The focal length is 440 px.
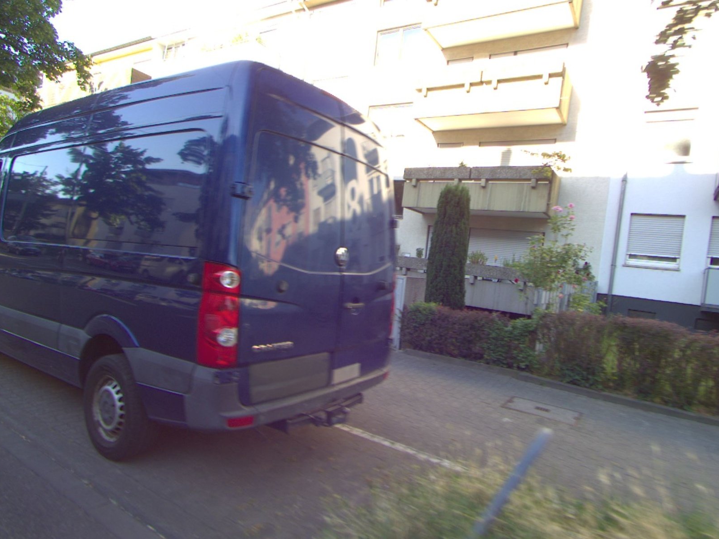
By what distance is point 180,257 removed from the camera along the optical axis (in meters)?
2.70

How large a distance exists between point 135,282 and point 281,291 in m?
0.98

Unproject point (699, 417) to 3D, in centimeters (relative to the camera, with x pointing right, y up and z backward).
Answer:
(401, -168, -496)

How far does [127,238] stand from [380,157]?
76.1 inches

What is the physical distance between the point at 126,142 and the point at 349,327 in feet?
6.55

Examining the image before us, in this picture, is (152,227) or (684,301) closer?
(152,227)

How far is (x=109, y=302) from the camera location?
307cm

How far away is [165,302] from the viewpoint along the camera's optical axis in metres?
2.74

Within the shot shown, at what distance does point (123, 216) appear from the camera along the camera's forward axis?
10.2 feet

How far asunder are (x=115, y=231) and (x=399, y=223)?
7.15 feet

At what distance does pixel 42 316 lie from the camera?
12.1 ft

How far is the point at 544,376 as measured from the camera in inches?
249

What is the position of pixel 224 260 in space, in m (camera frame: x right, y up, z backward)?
(-0.74, 0.05, -2.50)

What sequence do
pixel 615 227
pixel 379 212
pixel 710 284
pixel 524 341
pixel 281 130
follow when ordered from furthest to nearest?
pixel 615 227 → pixel 710 284 → pixel 524 341 → pixel 379 212 → pixel 281 130

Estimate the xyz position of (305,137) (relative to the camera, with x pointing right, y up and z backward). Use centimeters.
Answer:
(-34, 81, -288)

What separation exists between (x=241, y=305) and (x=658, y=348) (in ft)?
16.9

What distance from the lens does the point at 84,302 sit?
3.25 m

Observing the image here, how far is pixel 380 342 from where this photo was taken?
3669mm

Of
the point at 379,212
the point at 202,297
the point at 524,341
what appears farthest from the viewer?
the point at 524,341

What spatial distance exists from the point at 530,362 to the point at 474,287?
22.1 ft

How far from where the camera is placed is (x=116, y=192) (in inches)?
126

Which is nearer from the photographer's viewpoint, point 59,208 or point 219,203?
point 219,203

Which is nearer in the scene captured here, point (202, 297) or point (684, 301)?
point (202, 297)
